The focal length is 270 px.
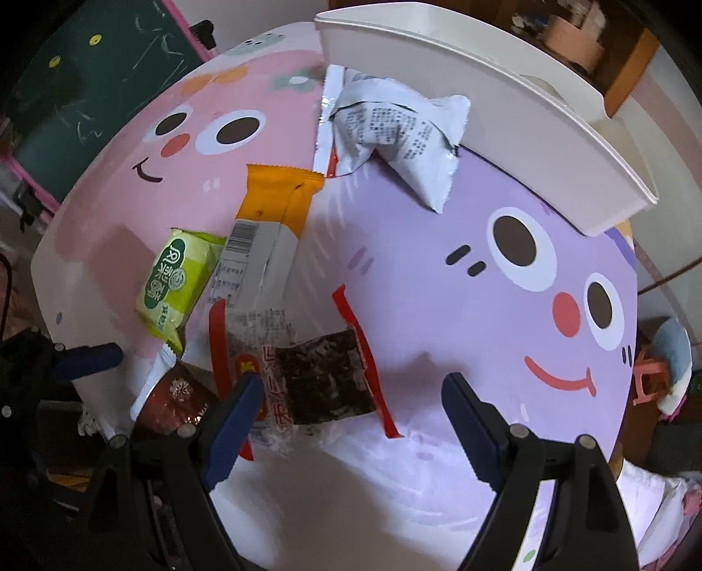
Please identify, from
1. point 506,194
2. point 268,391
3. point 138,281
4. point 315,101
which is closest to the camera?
point 268,391

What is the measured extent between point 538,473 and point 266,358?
115 mm

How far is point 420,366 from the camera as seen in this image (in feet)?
0.452

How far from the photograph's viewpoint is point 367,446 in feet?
0.411

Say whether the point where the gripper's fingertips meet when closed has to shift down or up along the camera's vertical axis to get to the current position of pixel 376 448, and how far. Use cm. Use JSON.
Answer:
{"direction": "down", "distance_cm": 3.9}

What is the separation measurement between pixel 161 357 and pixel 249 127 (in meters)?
0.200

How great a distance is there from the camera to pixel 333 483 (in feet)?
0.389

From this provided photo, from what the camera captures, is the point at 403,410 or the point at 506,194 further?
the point at 506,194

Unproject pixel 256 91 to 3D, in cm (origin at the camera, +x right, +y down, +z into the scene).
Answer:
(-10.3, -22.9, 21.0)

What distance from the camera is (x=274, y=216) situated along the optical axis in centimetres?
14.0

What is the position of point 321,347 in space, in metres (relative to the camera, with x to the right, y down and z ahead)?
(-0.013, 0.020, 0.117)

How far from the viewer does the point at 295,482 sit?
0.118 metres

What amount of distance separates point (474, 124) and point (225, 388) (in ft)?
0.788

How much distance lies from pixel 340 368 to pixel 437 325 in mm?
62

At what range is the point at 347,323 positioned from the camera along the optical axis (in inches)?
5.66

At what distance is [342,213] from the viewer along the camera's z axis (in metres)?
0.163

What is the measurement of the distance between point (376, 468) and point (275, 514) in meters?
0.065

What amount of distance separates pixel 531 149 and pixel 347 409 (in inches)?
8.39

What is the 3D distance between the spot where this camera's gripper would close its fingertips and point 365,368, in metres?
0.016

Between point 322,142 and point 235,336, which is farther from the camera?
point 322,142

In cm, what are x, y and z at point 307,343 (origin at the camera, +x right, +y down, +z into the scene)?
(-2.0, 1.9, 11.9)

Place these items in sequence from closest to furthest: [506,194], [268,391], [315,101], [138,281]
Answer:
[268,391] → [138,281] → [506,194] → [315,101]

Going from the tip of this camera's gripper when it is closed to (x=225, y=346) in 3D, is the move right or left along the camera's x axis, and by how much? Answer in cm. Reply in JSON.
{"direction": "left", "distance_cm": 6.1}

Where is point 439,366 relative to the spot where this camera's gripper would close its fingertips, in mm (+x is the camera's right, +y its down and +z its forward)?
(47, -2, 9)

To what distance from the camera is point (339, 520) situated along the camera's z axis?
112 mm

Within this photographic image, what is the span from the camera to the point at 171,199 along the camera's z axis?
0.167m
